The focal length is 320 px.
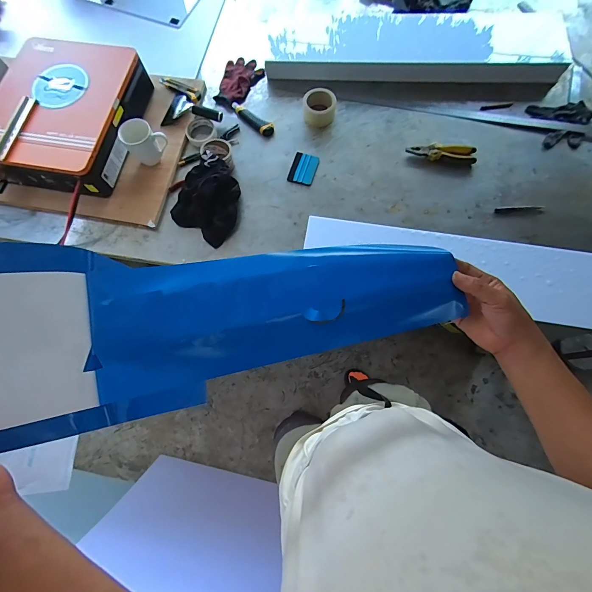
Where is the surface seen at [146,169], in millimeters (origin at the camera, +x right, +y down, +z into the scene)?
(-426, -361, 905)

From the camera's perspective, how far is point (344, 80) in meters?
0.986

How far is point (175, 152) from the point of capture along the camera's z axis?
35.93 inches

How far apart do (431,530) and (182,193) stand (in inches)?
34.13

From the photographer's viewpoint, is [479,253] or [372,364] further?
[372,364]

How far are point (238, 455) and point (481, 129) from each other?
1497mm

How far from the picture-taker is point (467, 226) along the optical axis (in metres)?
0.846

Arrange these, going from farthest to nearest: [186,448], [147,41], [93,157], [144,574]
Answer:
[186,448]
[147,41]
[144,574]
[93,157]

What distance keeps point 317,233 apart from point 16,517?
740 millimetres

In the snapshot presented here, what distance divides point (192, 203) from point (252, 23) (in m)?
0.705

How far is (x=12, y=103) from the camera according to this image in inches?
32.85

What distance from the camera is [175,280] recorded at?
38.0 cm

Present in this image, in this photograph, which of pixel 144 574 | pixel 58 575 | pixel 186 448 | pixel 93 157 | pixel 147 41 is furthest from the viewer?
pixel 186 448

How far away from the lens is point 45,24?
43.94 inches

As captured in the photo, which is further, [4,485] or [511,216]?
[511,216]

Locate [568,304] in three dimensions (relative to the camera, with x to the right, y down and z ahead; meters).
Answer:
(0.662, 0.020, 0.771)

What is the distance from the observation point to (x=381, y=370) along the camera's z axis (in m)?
1.476

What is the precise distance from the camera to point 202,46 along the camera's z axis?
1.048m

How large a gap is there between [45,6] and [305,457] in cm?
169.4

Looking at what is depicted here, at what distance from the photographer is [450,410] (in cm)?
141.0

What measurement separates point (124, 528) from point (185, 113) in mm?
1321

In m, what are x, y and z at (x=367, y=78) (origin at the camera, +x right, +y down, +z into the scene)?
(0.219, -0.672, 0.981)

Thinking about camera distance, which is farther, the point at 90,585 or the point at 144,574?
the point at 144,574
